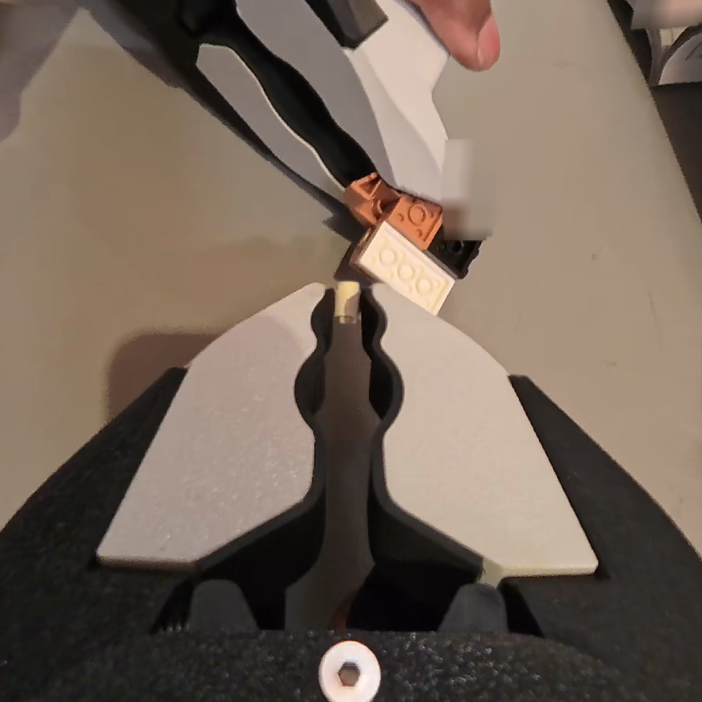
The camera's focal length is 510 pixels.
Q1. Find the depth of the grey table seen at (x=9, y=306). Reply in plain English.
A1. The depth of the grey table seen at (x=9, y=306) is 16 cm.

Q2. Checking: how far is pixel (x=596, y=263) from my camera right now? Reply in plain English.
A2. The z-distance from the camera to pixel (x=596, y=263) is 20 cm.

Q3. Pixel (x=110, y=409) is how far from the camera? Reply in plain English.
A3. Relative to the camera, pixel (x=110, y=409) sits at a depth of 16 cm.

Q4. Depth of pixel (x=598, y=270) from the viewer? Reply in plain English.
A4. Along the camera's viewing axis, pixel (x=598, y=270) is 20 cm out.

